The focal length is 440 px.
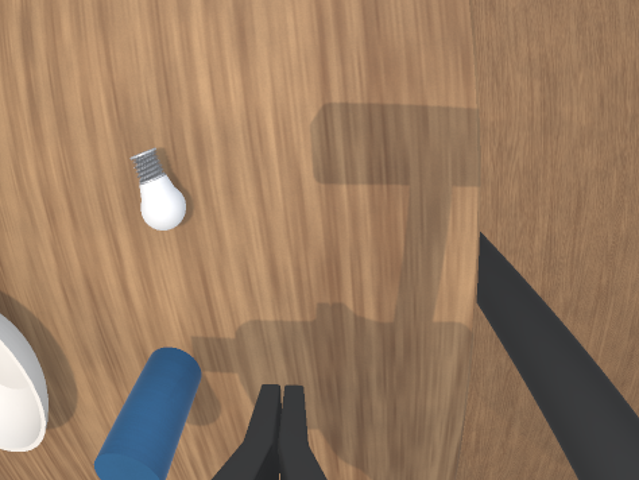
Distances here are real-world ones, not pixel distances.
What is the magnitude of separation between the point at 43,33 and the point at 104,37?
0.109 ft

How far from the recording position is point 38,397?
0.184m

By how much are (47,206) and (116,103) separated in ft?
0.209

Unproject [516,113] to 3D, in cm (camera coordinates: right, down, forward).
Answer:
(43.8, -28.2, 88.7)

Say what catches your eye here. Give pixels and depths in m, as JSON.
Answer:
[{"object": "cylinder", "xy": [150, 425], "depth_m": 0.161}, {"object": "bulb", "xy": [158, 193], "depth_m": 0.167}]

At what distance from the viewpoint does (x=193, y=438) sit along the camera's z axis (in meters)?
0.236

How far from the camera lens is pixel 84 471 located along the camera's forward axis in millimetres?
254

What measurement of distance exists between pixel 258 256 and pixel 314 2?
110 mm

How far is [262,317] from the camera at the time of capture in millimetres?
205

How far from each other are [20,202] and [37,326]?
7.3 cm

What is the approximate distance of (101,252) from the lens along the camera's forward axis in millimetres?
194

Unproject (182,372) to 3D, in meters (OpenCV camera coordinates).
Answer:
(-0.066, 0.064, 0.199)

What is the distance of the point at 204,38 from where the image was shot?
16.0 cm

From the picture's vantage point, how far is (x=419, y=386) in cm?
21.9

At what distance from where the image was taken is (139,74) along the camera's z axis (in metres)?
0.165
